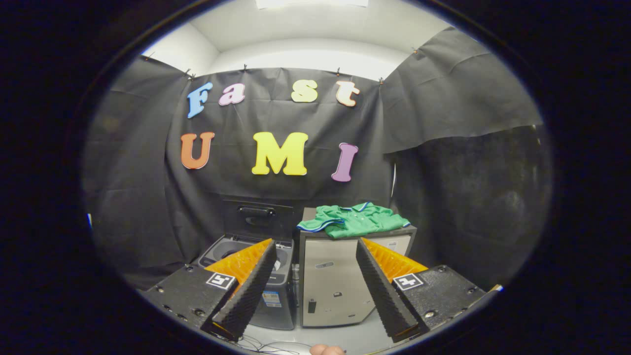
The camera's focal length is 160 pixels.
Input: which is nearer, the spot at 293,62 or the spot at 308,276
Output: The spot at 308,276.
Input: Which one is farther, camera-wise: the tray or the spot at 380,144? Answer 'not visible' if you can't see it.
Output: not visible
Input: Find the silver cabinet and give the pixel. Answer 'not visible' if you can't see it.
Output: 335,286
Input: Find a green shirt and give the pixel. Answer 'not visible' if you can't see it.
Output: 354,220
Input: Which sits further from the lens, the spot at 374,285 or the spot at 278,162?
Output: The spot at 278,162.
